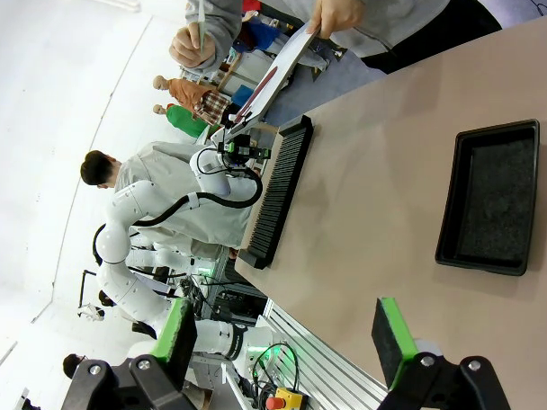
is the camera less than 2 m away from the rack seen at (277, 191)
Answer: Yes
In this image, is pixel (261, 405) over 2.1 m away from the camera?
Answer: No
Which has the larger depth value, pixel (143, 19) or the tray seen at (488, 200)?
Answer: Pixel (143, 19)
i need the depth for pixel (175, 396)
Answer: 0.080 m
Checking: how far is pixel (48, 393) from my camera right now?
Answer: 2.283 m
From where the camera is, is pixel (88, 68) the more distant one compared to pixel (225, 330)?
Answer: Yes
